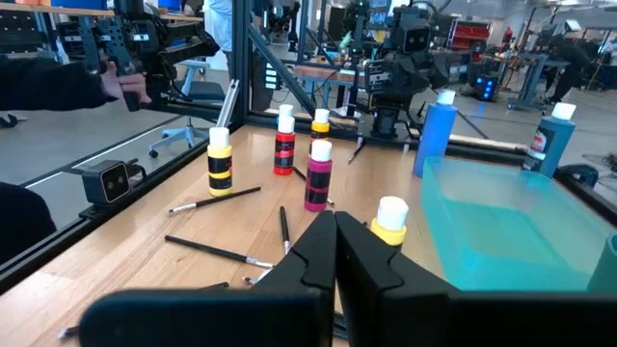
- In a swap of the yellow bottle at x=219, y=147 and the tall pink bottle at x=320, y=162, is the tall pink bottle at x=320, y=162's trip across the image toward the left or right?
- left
- If the aim is to nudge the tall pink bottle at x=320, y=162 so it ends up further from the yellow bottle at x=219, y=147, should the gripper contact the tall pink bottle at x=320, y=162 on its right or left side from the camera's perspective?
- left
